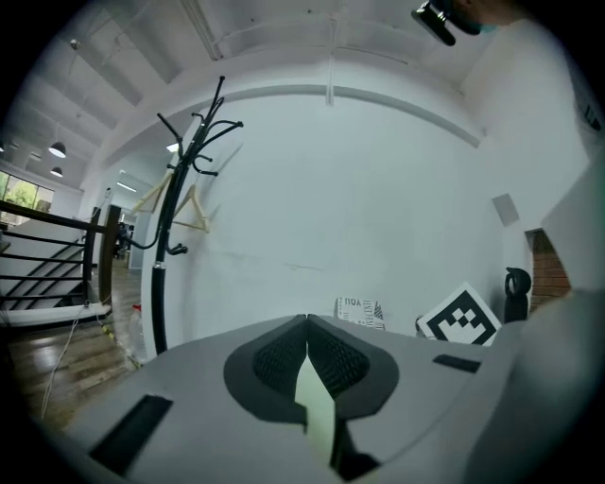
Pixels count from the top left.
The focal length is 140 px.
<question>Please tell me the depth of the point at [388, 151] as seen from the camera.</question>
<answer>605 mm</answer>
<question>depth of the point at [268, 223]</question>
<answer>585 mm</answer>
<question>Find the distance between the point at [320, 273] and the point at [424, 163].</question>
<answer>820 mm</answer>
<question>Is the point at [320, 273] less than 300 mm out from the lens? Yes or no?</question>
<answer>No</answer>
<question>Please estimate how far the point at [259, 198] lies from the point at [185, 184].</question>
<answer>507 mm</answer>
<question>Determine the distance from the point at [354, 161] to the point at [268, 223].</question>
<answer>495 mm</answer>
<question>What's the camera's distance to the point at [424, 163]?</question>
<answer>589 mm</answer>
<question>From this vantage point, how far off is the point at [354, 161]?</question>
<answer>605 mm</answer>
